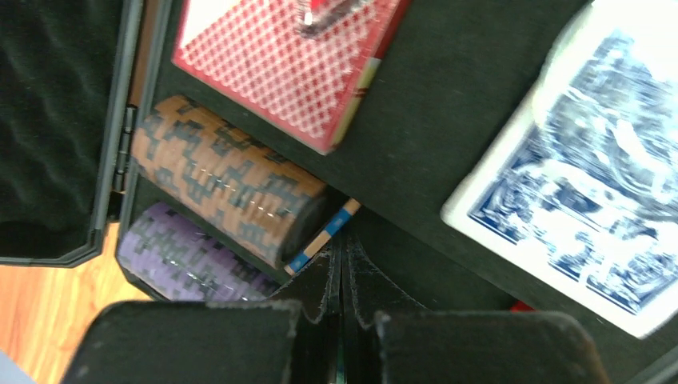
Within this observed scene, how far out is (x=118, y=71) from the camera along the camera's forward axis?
133mm

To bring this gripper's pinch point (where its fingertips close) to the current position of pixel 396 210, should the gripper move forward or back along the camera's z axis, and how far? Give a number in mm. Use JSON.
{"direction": "back", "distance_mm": 32}

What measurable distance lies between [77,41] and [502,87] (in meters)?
0.160

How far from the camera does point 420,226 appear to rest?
0.380ft

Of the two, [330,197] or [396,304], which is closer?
[396,304]

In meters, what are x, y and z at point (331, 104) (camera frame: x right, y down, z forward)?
(-0.004, -0.027, 0.104)

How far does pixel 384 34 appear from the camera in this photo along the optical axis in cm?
9.6

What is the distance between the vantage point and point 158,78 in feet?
0.433

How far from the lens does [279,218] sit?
11.5 cm

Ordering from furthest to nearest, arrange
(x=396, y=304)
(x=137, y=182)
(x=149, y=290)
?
(x=149, y=290), (x=137, y=182), (x=396, y=304)

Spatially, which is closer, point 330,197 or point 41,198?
point 330,197

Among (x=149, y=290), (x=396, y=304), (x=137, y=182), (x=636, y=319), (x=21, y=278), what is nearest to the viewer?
(x=396, y=304)

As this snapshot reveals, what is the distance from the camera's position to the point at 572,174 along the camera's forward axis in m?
0.087

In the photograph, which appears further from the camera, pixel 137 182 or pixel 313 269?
pixel 137 182

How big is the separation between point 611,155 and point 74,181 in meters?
0.215

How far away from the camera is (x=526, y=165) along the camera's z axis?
9.3 centimetres

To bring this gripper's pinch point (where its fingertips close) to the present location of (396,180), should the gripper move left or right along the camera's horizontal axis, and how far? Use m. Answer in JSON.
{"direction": "right", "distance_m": 0.018}

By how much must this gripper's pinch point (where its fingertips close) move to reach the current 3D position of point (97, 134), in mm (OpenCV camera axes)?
(-112, -45, 7)

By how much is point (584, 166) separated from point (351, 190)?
68 mm

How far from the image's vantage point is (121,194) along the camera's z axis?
0.160 m

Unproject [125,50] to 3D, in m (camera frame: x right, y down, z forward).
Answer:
(-0.083, -0.055, 0.129)

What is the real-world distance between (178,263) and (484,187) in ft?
0.398

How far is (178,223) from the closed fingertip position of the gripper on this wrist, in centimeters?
7.1

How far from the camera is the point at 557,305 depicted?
0.110 metres

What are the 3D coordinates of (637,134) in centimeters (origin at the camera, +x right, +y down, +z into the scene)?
(6.8, -1.4, 8.0)

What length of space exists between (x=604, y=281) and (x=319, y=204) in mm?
89

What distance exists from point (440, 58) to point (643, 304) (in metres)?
0.089
